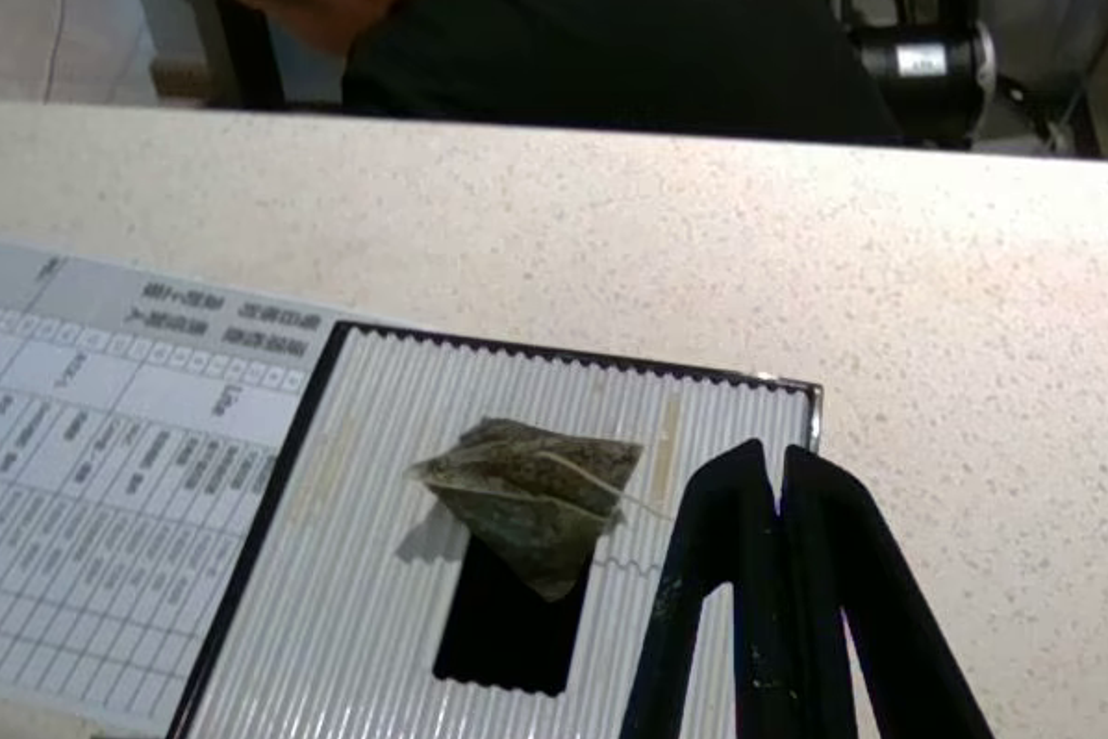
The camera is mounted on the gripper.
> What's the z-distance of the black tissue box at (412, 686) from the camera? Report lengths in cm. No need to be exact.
27 centimeters.
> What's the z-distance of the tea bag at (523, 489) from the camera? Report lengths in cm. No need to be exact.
29 centimeters.
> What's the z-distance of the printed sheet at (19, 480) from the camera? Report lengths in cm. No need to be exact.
48 centimeters.
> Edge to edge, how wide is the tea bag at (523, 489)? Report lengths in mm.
41 millimeters.
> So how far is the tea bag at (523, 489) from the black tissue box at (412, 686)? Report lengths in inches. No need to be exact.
2 inches.
